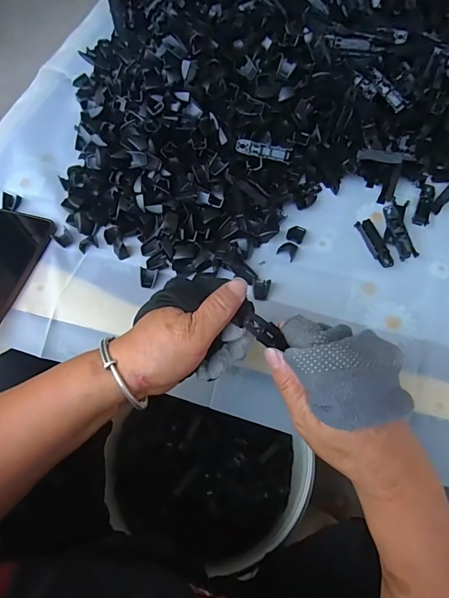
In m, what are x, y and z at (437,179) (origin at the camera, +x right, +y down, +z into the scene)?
(0.256, -0.144, 0.479)

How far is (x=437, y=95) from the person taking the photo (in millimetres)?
489

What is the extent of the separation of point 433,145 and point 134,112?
1.214ft

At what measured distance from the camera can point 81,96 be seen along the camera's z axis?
1.861 feet

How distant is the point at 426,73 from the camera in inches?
19.58

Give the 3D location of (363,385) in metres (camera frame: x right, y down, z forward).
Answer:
(0.090, 0.056, 0.257)

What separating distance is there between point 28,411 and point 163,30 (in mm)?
506

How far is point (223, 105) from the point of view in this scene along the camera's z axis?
473 millimetres

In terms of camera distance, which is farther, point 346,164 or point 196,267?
point 346,164

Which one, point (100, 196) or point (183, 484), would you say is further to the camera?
point (183, 484)

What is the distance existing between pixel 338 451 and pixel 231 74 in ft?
1.384

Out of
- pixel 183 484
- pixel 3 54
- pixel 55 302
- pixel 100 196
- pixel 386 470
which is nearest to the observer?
pixel 386 470

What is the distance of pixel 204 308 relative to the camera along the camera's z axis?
28.0 centimetres

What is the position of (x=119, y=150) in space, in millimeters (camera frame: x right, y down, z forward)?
(-123, -174, 467)

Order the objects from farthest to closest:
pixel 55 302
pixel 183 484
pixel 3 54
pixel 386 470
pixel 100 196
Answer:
pixel 3 54 → pixel 183 484 → pixel 100 196 → pixel 55 302 → pixel 386 470

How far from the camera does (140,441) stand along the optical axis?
58.5cm

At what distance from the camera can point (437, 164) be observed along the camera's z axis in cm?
49.1

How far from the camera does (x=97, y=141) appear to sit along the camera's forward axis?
480 mm

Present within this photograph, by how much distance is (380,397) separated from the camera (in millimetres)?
264

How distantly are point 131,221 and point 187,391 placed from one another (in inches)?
7.73

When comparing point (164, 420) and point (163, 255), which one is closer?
point (163, 255)

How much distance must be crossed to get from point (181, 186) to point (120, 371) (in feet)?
0.844

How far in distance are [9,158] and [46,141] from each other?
2.05 inches
